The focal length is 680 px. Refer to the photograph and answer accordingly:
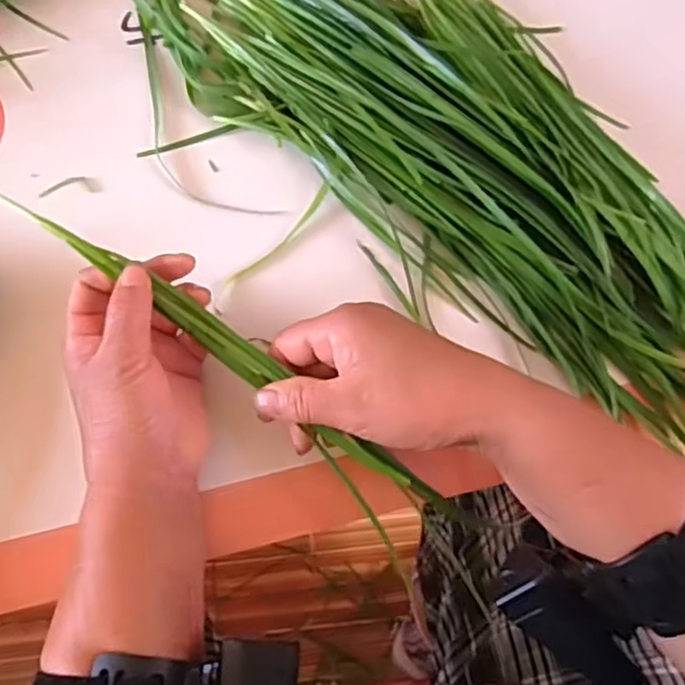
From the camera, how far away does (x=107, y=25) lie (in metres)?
0.46

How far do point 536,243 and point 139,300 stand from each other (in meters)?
0.22

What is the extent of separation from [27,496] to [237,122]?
0.26m

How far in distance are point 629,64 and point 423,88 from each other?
16.8 cm

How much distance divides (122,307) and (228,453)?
9.9 centimetres

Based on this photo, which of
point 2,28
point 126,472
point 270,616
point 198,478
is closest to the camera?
point 126,472

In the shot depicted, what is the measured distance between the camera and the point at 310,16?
0.42m

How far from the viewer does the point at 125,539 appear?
11.88 inches

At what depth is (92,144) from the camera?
0.43 meters

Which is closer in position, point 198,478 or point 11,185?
point 198,478

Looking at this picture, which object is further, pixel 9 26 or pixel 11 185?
pixel 9 26

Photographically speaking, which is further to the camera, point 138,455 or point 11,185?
point 11,185

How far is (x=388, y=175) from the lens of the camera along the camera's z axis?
40.2 cm

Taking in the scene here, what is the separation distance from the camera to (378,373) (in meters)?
0.30

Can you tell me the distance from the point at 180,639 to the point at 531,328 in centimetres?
24.0

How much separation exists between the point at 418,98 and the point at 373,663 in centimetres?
82.2

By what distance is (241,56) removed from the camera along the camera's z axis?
1.372 ft

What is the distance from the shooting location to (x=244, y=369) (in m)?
0.33

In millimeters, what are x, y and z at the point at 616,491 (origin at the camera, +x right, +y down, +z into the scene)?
(110, 59, 286)

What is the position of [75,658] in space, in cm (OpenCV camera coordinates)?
(-11.2, 13.0, 28.1)

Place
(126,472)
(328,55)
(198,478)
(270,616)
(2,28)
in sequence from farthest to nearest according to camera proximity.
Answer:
(270,616) → (2,28) → (328,55) → (198,478) → (126,472)

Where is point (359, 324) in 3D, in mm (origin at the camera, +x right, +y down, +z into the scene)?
(6, -9, 309)

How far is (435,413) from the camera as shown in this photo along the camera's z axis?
291mm
